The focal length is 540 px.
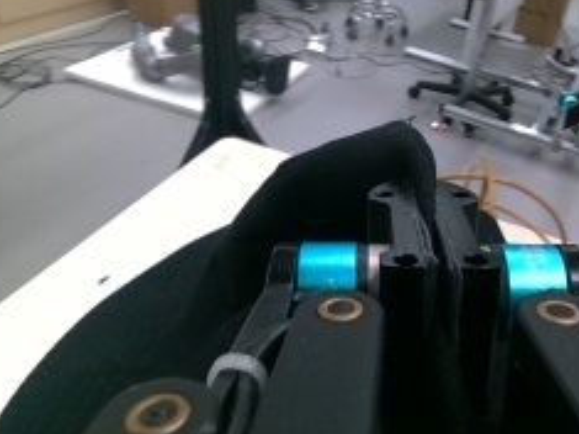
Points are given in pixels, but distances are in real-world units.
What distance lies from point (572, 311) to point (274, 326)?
0.134ft

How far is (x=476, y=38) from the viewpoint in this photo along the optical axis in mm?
2479

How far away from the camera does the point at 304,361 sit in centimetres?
6.1

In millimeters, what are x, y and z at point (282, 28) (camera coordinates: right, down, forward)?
(-36, -1106, 3138)

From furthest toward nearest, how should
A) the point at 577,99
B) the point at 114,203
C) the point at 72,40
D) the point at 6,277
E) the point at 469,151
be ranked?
the point at 72,40 → the point at 469,151 → the point at 114,203 → the point at 6,277 → the point at 577,99

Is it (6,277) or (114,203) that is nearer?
(6,277)

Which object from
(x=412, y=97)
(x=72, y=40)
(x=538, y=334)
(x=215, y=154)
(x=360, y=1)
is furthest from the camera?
(x=360, y=1)

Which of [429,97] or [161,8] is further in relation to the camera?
[161,8]

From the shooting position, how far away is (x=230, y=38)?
148.5 centimetres

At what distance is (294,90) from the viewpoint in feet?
8.179

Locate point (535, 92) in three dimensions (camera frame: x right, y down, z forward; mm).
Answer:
(1209, -612, 2466)

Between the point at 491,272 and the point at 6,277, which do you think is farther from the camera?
the point at 6,277

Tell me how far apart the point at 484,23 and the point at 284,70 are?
0.987 metres

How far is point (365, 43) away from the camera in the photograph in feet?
9.919

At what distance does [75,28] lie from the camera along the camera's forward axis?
9.707 ft

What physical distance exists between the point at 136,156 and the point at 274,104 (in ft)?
2.168

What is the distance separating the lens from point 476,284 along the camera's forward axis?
7.9 centimetres

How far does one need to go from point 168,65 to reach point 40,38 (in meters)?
0.875

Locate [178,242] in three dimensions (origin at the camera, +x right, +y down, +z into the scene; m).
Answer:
(-0.134, 0.032, 0.693)

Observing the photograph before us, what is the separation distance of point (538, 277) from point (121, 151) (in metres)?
2.061

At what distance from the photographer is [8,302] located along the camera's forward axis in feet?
2.030

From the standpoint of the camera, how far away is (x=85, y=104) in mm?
2294

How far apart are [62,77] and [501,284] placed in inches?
105.99
